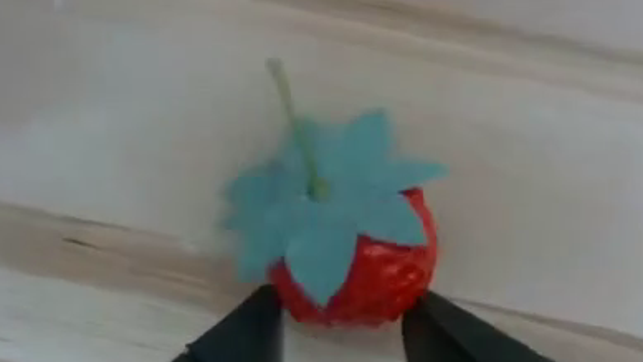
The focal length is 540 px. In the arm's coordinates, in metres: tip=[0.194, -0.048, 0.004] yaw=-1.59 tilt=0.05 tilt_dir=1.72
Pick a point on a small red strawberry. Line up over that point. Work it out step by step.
Small red strawberry: pixel (356, 263)
Spot straight below the gripper: (345, 309)
Error right in the image ≈ 0.002 m
Error up in the image ≈ 0.014 m
Image right, in the arm's axes = (cos(yaw), sin(yaw)) = (cos(-1.59), sin(-1.59)) = (-0.019, -1.000)
Image up, in the arm's axes = (-sin(yaw), cos(yaw)) = (1.000, -0.019)
Move = error right · image right + error up · image up = 0.002 · (-0.019, -1.000) + 0.014 · (1.000, -0.019) = (0.014, -0.002) m
Target = tip + move = (0.194, -0.048) + (0.014, -0.002) = (0.208, -0.050) m
Length of the move = √(0.014² + (-0.002)²) = 0.014 m
Lined up to begin with (within 0.02 m)? 0.014 < 0.02, so yes
